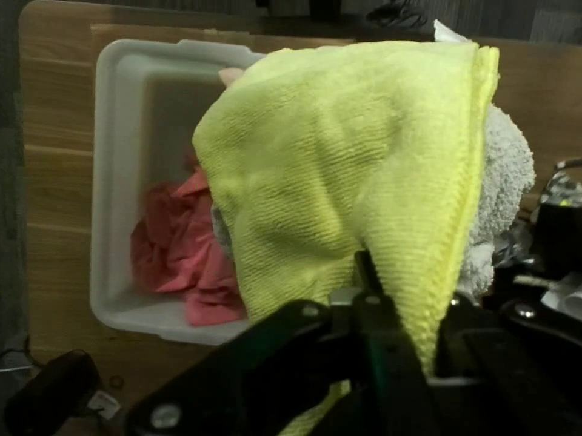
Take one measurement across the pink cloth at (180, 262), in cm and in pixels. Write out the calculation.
True size ≈ 20.0 cm
Edge pixels: (156, 186), (200, 325)
Apparent size = √((200 − 156)² + (325 − 186)²) = 146 px
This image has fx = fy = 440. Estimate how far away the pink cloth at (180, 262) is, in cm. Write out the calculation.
Distance = focal length × true size / apparent size = 440 × 20.0 / 146 = 60.3 cm
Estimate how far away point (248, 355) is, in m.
0.102
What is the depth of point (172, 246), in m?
0.626
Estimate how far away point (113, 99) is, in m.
0.525
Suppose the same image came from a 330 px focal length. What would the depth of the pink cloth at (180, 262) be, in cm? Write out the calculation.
Distance = focal length × true size / apparent size = 330 × 20.0 / 146 = 45.2 cm
